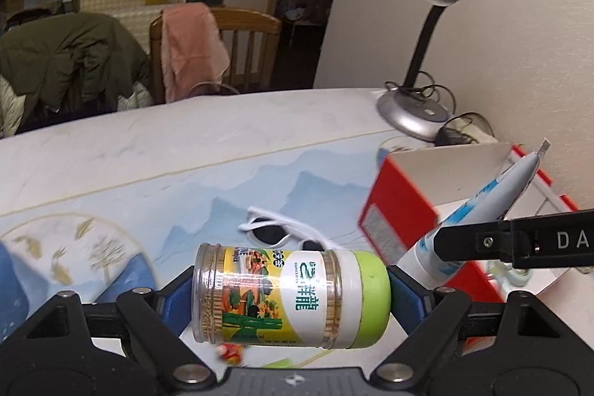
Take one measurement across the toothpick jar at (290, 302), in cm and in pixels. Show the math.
True size ≈ 3.9 cm
Opposite edges: (290, 347), (292, 250)
Size in the image = sqrt((292 - 290)^2 + (347 - 250)^2) = 97 px
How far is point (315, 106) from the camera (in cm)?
66.6
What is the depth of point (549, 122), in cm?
62.7
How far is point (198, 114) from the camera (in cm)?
57.3
